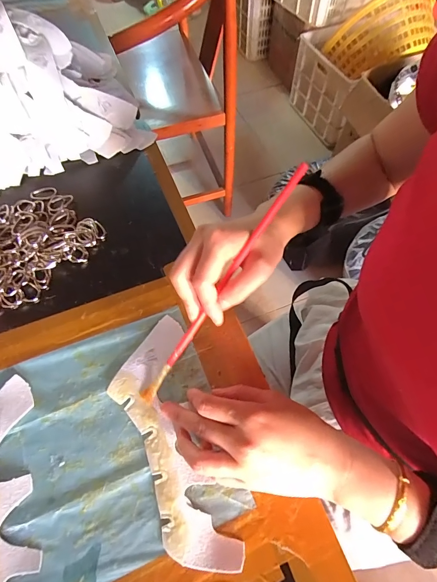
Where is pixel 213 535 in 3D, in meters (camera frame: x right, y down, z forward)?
(-0.004, 0.200, 0.266)

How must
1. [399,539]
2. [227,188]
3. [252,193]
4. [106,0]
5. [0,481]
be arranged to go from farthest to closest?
1. [106,0]
2. [252,193]
3. [227,188]
4. [0,481]
5. [399,539]

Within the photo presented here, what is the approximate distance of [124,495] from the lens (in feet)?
0.919

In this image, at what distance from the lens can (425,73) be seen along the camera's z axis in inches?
10.46

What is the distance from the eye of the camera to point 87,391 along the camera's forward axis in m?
0.318

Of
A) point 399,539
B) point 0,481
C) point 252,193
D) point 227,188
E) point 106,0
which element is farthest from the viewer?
point 106,0

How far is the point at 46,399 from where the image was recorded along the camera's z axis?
0.316m

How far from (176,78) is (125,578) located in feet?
3.996

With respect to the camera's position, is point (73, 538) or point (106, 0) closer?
point (73, 538)

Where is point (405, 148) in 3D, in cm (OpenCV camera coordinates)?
(19.8, -15.1, 34.5)

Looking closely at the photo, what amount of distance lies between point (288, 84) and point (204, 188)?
2.871ft

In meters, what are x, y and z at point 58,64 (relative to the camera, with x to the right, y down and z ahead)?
(-0.221, -0.312, 0.447)

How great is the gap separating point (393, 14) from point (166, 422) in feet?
5.664

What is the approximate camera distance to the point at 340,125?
1.473 m

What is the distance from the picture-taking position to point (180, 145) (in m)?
1.398

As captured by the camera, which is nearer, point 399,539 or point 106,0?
point 399,539

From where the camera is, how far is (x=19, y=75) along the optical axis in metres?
0.393

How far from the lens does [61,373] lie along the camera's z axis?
330mm

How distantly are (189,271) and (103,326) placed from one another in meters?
0.135

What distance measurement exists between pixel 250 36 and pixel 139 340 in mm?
2061

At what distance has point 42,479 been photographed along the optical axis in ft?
0.940

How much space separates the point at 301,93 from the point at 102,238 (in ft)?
5.083
